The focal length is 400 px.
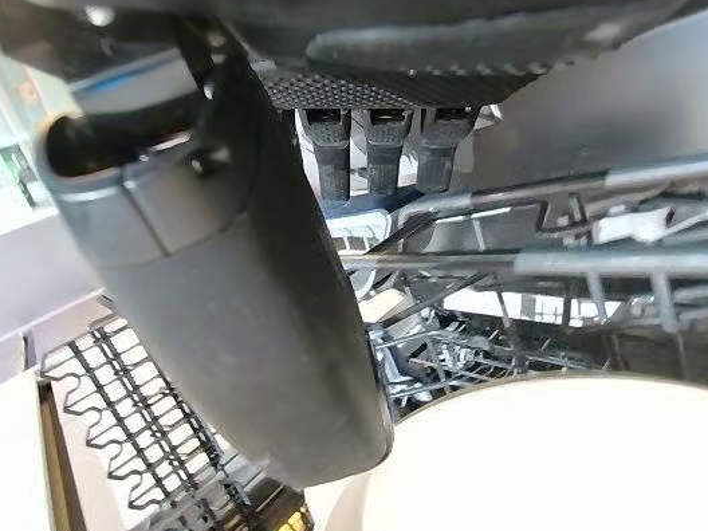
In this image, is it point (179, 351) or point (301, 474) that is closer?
point (179, 351)

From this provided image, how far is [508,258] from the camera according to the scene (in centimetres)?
14.9

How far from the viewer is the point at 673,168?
0.152 meters

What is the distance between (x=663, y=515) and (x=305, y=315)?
0.175 m

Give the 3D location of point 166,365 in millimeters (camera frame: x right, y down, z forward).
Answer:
(-30, 16, 65)

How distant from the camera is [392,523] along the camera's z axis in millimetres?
177

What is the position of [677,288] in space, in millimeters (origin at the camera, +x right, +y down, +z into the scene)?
(113, 8, 142)

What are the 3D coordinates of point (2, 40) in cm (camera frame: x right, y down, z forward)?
(-4.3, -2.8, 4.9)

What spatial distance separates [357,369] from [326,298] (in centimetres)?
1.8

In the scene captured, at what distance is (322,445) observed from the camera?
0.078m

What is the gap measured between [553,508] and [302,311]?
0.170 m

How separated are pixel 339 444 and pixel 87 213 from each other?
0.059 metres

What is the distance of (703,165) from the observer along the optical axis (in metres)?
0.147

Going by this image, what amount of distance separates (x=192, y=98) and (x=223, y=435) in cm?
6.0

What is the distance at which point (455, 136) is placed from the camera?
136 millimetres

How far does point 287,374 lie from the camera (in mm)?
63

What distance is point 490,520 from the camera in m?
0.176

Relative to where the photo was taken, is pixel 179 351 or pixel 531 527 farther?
pixel 531 527

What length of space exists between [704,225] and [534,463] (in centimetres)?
11.1

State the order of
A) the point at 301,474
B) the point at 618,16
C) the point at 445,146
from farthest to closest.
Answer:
1. the point at 445,146
2. the point at 301,474
3. the point at 618,16

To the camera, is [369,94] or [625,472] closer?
[369,94]

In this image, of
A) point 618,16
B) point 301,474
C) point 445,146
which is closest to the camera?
point 618,16

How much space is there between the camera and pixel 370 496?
6.90 inches
